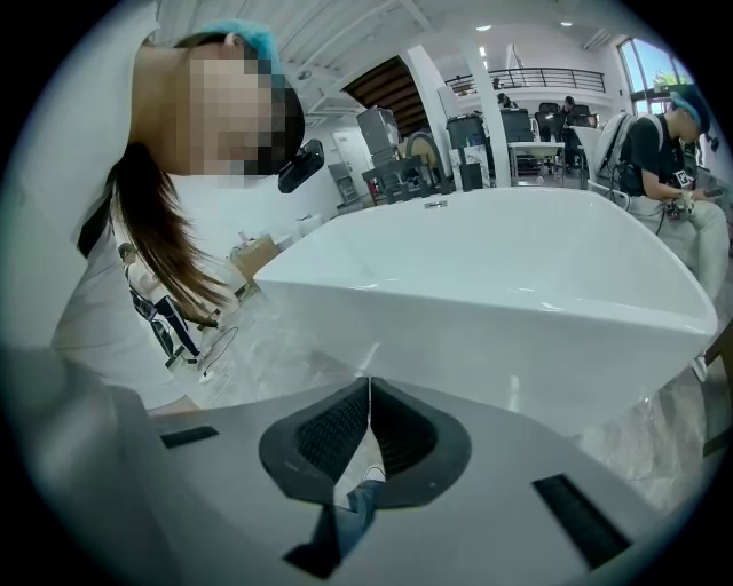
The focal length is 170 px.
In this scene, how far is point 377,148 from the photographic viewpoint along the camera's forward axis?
2.709 metres

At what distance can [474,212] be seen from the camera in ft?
2.121

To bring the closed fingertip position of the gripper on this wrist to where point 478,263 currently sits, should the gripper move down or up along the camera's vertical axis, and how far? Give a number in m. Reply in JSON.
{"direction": "up", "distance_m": 0.193}

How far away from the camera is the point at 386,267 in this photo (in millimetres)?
1110

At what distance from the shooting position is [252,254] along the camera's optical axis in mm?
2235

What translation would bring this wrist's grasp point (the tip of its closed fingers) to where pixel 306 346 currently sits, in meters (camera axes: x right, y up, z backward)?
(-0.420, -0.320, -1.011)

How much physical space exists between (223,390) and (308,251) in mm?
1320

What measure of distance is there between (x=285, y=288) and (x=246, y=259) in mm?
2215

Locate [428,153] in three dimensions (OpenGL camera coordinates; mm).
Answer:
(971, 2222, -2230)

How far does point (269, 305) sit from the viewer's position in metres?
1.904

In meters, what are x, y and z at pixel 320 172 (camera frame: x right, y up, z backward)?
(-1.194, 2.981, -3.671)

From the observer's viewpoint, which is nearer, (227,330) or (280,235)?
(227,330)

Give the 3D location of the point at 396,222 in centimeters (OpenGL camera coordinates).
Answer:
(15.7, 38.4, -90.0)

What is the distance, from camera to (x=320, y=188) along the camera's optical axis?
3.771 m

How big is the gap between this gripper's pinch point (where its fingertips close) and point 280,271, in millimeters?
906

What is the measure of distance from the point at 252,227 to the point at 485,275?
11.872 ft

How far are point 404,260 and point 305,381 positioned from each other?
0.920 m

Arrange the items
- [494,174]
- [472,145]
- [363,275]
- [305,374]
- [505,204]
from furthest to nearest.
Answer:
[494,174]
[472,145]
[363,275]
[305,374]
[505,204]

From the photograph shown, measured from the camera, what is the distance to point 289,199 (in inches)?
127.71

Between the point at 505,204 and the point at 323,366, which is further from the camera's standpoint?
the point at 323,366

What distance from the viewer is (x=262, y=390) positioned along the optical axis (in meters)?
0.925

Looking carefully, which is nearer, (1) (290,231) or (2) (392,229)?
(2) (392,229)

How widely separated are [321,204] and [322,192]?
30.9cm

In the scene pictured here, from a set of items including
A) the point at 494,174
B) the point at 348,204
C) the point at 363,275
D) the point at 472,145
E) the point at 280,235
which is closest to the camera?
the point at 363,275

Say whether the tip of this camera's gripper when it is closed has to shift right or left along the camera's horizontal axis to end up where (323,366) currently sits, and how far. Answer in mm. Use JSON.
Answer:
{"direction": "left", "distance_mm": 252}

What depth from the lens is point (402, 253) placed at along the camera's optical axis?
984 mm

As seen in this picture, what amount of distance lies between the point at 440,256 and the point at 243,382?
5.226 ft
